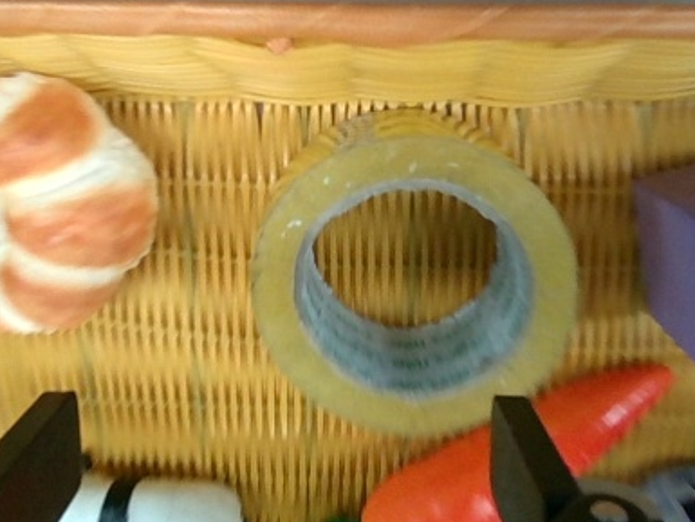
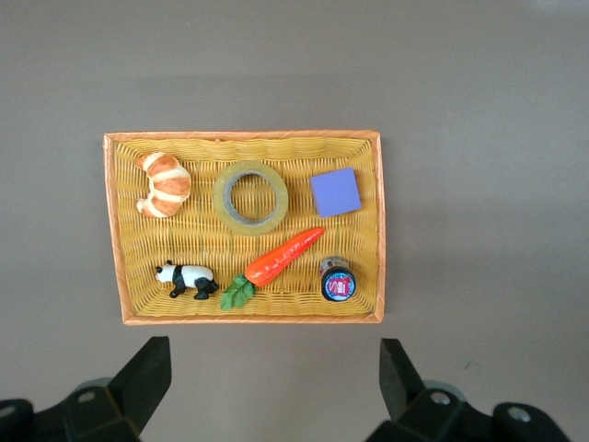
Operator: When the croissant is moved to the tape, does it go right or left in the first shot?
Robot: right
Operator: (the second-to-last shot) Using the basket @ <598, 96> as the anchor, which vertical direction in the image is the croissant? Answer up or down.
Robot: down
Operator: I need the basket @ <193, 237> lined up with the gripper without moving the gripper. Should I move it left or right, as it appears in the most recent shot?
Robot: right
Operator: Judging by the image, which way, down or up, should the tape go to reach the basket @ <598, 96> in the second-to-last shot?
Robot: up
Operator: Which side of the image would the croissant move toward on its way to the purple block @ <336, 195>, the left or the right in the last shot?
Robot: right
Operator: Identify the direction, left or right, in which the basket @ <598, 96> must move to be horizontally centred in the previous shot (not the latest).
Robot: left
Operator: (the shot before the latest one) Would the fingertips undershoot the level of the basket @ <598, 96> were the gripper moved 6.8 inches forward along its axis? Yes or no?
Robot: no
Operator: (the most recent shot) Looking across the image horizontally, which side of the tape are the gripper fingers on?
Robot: right
